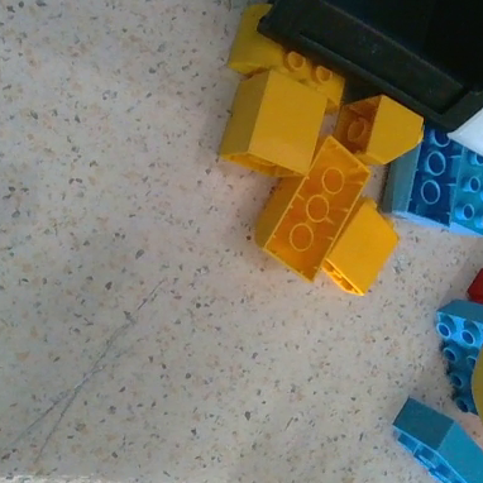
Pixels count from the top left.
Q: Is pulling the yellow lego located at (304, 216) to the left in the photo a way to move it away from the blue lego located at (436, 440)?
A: yes
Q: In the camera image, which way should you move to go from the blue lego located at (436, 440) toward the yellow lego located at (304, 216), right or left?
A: left
